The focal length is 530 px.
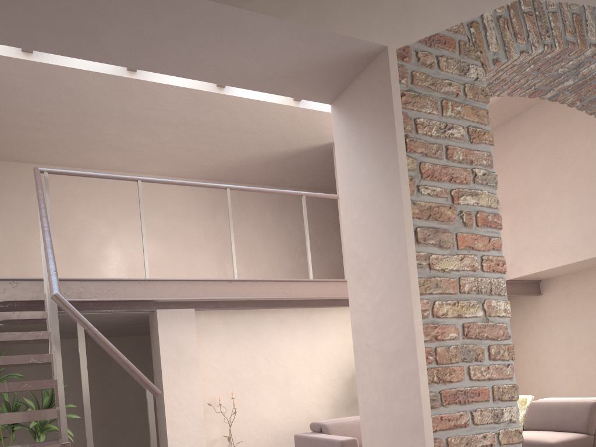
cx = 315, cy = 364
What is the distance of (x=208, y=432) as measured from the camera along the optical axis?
5.84 metres

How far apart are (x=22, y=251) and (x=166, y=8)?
6.23 metres

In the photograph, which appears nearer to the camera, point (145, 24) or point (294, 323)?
point (145, 24)

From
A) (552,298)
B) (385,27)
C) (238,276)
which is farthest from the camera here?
(238,276)

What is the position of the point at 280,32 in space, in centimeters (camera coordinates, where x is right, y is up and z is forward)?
(-11, 101, 161)

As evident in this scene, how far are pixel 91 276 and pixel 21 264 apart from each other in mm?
831

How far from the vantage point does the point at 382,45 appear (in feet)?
5.65

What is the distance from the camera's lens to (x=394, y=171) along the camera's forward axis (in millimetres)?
1744

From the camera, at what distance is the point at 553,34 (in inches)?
84.1

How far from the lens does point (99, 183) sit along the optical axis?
7206 mm

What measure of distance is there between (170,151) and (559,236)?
4982 millimetres

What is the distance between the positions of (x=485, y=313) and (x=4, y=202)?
6.86 meters

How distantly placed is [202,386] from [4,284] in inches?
85.1

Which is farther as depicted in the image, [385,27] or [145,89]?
[145,89]

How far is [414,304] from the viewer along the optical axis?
171 cm

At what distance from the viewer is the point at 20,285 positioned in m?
4.46

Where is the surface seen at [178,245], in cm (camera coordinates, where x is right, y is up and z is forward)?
(-199, 173, 765)

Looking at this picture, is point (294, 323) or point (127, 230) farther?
point (127, 230)

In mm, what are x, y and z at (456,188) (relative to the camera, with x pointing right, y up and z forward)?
(491, 613, 1841)

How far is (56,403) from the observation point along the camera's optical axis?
3340 mm

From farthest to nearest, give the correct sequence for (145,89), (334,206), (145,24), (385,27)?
(334,206), (145,89), (385,27), (145,24)

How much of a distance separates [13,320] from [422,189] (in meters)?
3.45

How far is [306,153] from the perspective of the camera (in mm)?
7298
